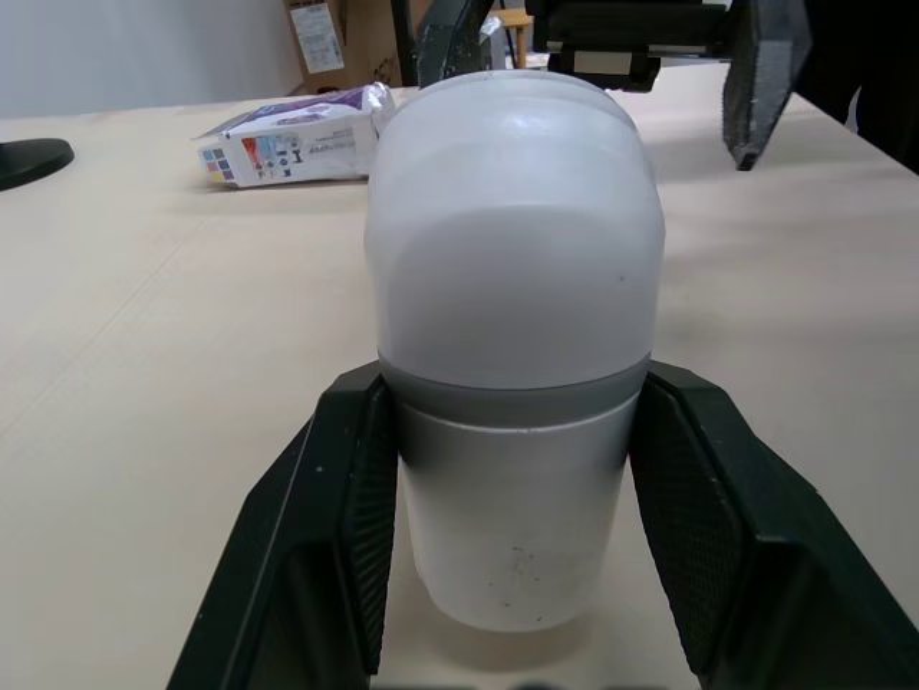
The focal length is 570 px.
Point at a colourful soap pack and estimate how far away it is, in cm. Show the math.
Location: (320, 137)
Opposite edges: (291, 103), (307, 180)
Size in the image = √((307 − 291)² + (180 − 103)²) = 79 px
Actual size ≈ 4.8 cm
Distance from the camera = focal length × actual size ÷ size in the image = 570 × 4.8 ÷ 79 = 34.6 cm
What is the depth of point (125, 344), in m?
0.233
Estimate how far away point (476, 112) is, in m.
0.078
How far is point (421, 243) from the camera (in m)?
0.072
